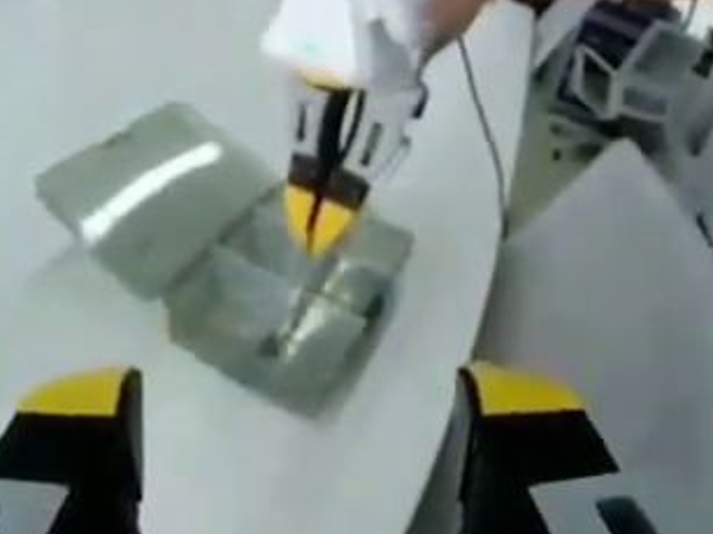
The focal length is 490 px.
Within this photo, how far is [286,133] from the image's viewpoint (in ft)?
1.777

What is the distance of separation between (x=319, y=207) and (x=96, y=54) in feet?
1.633

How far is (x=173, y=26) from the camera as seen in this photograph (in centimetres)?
70.0

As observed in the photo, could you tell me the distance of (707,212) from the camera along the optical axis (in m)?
2.252

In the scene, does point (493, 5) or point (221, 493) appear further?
point (493, 5)

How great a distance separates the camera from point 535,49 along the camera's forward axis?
45.79 inches

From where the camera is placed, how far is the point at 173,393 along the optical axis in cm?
29.4

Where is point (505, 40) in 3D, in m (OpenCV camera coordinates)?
(0.396, -0.553, 1.127)

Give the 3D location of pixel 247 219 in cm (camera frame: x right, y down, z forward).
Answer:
(-8.0, -3.4, 35.8)

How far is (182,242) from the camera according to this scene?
1.080ft

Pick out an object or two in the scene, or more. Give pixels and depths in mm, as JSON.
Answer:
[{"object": "box", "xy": [340, 319], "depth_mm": 310}, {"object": "lid", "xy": [135, 191], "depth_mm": 328}]

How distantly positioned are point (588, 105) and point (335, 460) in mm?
2409

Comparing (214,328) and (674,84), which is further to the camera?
(674,84)

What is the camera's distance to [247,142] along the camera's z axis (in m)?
0.510

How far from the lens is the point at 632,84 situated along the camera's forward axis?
6.420 feet

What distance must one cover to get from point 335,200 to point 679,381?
0.785 ft

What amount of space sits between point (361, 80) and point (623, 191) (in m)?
0.274

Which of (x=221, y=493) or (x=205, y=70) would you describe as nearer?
(x=221, y=493)
